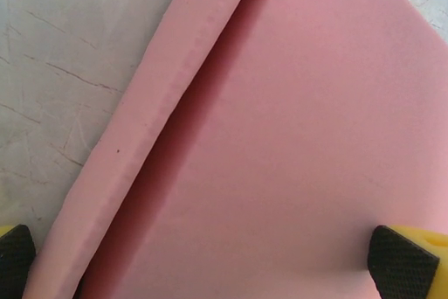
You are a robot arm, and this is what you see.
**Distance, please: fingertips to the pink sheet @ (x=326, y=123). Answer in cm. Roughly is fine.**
5

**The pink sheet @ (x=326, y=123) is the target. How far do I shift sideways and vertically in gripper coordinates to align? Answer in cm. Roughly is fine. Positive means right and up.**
(3, 3)

